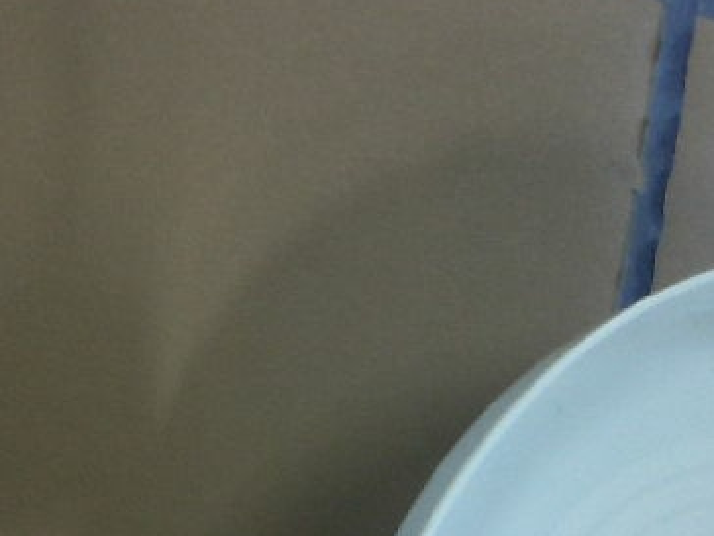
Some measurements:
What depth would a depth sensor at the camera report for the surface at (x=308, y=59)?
7.0 in.
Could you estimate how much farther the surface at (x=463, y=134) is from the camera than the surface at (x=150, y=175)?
1.1 in.
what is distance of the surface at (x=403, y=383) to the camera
7.4 in.
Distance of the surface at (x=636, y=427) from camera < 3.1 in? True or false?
False.
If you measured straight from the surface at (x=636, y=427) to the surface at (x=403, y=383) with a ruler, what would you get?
1.8 in.
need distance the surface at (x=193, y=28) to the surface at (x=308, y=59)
0.9 in.
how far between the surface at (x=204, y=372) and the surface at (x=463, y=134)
2.9 in.
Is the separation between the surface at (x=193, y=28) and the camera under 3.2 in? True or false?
False.
